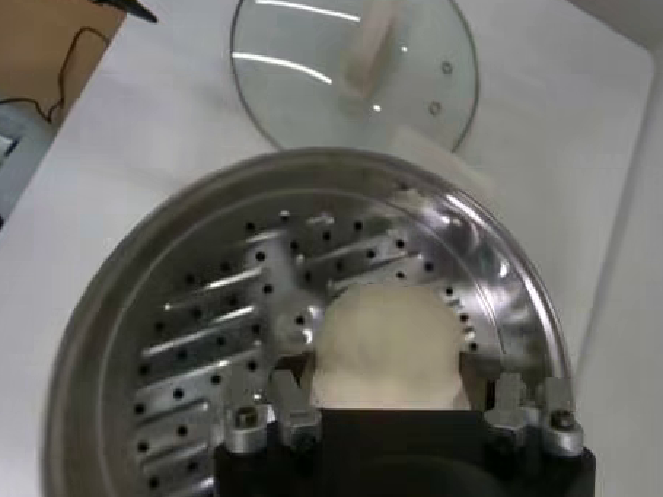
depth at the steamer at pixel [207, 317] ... 31.7 cm
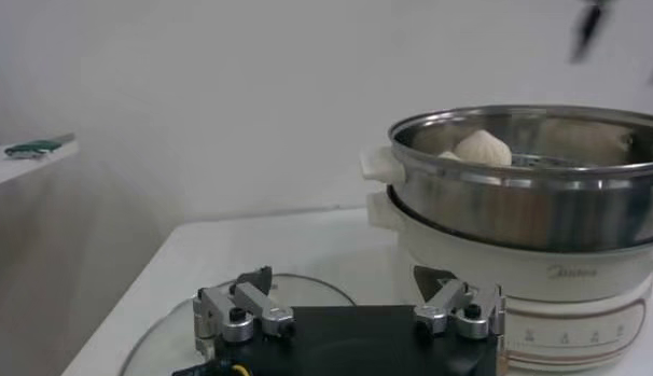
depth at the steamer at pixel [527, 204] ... 28.7 cm
